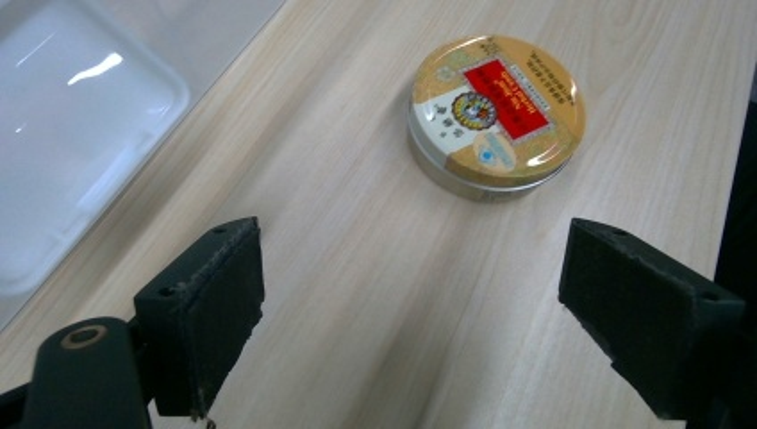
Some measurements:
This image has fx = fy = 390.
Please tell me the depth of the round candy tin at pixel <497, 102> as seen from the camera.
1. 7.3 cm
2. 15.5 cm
2. 15.5 cm
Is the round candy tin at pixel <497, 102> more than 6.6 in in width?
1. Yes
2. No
2. No
